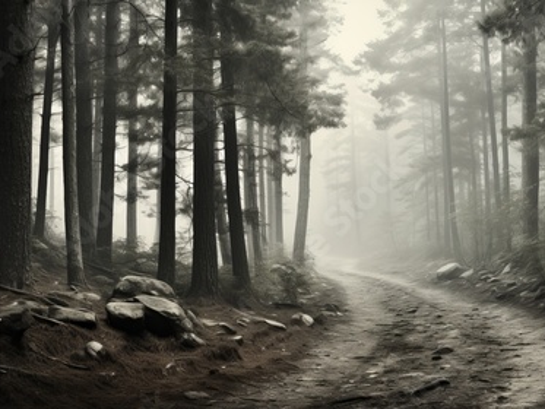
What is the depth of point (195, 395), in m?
5.967
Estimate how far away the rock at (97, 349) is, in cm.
657.4
